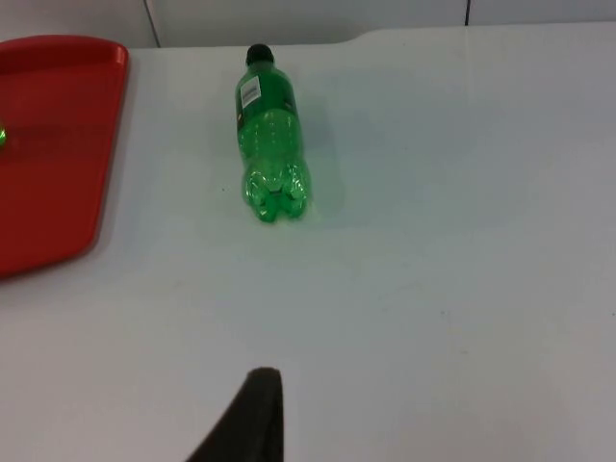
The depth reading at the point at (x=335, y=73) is 68.7 centimetres.
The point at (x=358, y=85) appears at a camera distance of 66.7 centimetres.
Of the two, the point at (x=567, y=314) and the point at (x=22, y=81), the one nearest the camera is the point at (x=567, y=314).
